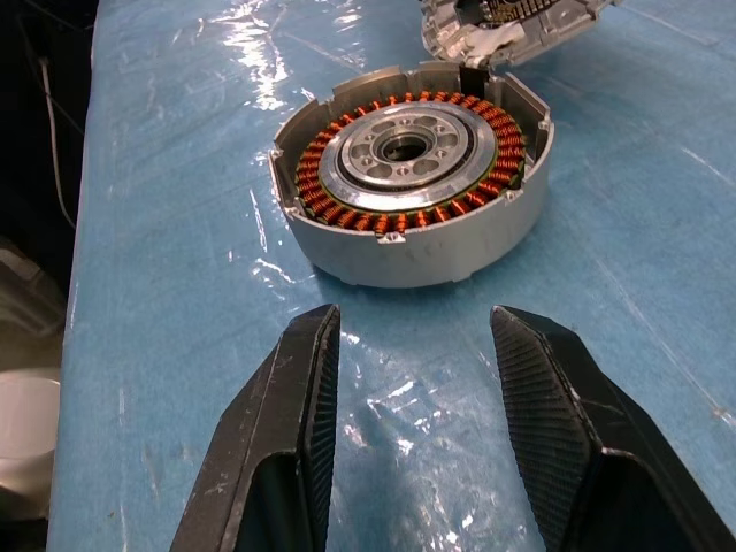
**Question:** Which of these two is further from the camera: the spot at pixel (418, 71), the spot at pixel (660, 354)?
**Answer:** The spot at pixel (418, 71) is more distant.

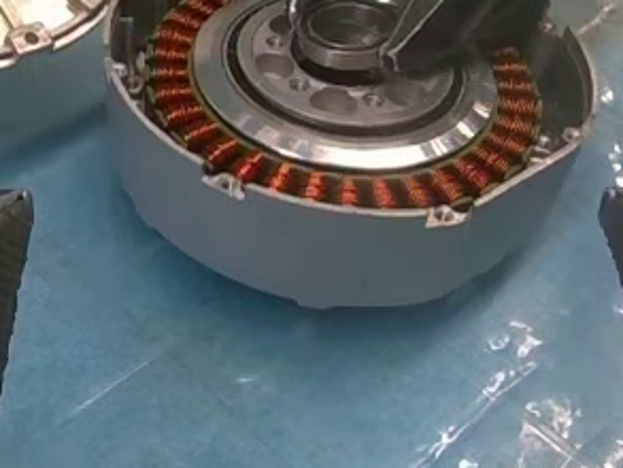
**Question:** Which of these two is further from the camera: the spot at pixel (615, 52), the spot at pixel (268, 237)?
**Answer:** The spot at pixel (615, 52) is more distant.

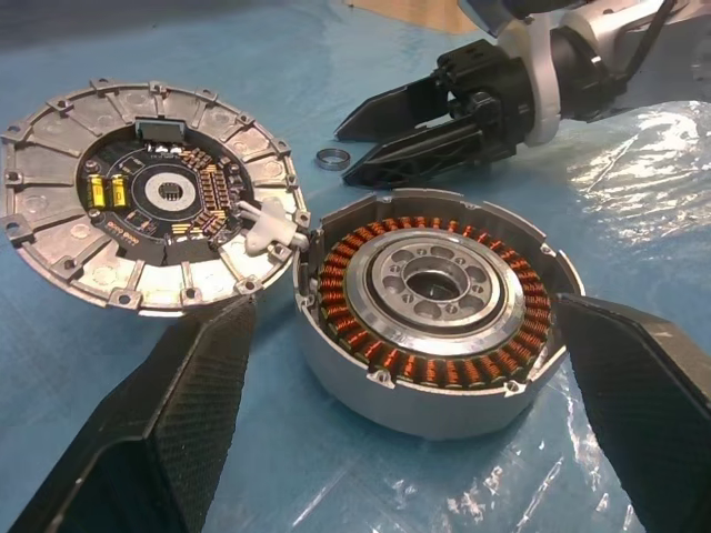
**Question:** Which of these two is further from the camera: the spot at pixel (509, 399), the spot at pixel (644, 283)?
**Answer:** The spot at pixel (644, 283) is more distant.

